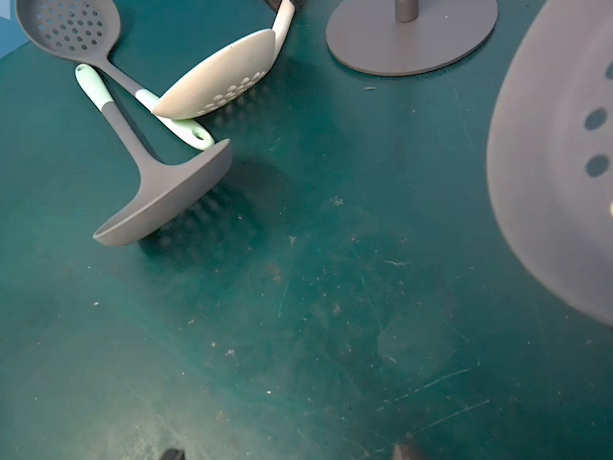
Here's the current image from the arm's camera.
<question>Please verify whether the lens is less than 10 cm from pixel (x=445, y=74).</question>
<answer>No.</answer>
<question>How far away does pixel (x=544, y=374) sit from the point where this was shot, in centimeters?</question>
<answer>Approximately 18.9 cm.</answer>
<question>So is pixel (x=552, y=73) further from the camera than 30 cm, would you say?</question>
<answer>No.</answer>
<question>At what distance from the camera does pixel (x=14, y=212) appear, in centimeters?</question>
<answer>Approximately 32.1 cm.</answer>
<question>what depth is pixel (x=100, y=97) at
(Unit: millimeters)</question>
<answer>Approximately 375 mm.</answer>
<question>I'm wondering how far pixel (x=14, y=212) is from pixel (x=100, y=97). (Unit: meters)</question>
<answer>Approximately 0.129 m.</answer>
